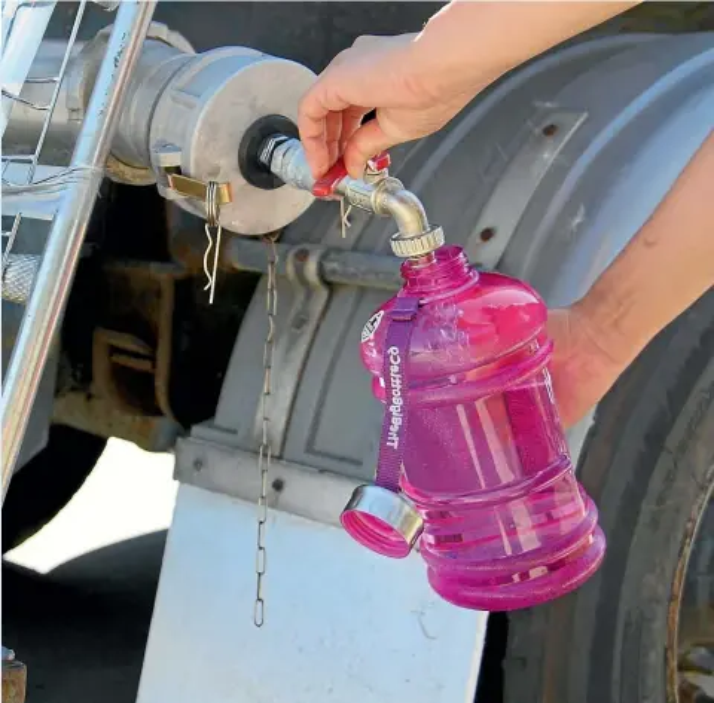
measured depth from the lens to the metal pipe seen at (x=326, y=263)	1.69 meters
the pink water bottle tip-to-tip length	0.27 meters
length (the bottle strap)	0.13 meters
